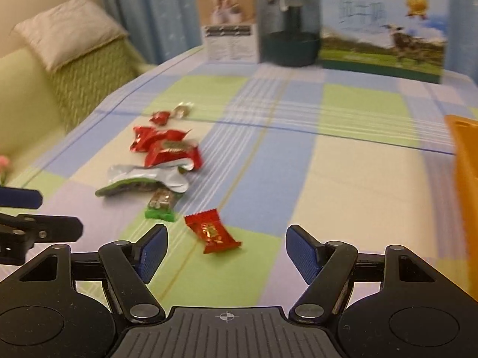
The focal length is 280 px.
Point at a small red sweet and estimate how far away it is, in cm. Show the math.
Position in the image: (165, 151)
Opposite edges: (147, 152), (200, 155)
Apparent span = sqrt((200 - 147)**2 + (155 - 152)**2) = 53 px
Physical span ~ 6.3 cm
Depth = focal length * physical span / apparent span = 280 * 6.3 / 53 = 33.3 cm
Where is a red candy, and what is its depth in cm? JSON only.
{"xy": [207, 225], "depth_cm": 23.8}
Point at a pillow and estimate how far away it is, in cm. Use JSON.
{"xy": [73, 29], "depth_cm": 102.6}
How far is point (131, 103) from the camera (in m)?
0.514
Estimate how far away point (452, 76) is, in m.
0.490
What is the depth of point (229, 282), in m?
0.212
